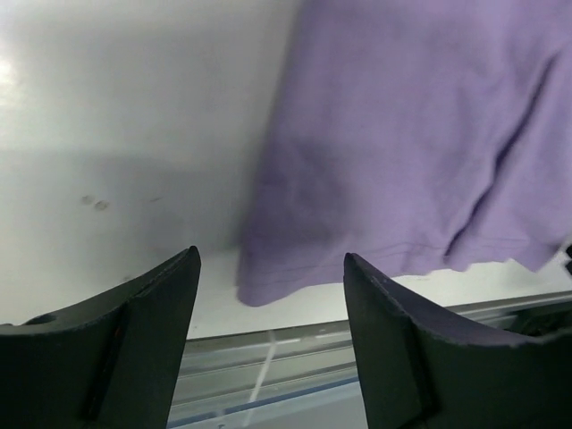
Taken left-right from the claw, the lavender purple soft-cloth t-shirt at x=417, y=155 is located 7.5 centimeters to the right.
